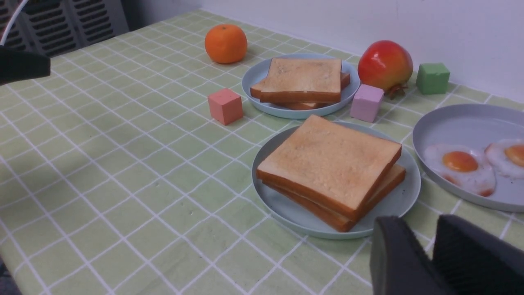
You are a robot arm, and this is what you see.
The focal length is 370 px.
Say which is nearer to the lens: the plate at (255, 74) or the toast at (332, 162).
The toast.
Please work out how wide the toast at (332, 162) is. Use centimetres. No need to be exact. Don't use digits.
Eleven centimetres.
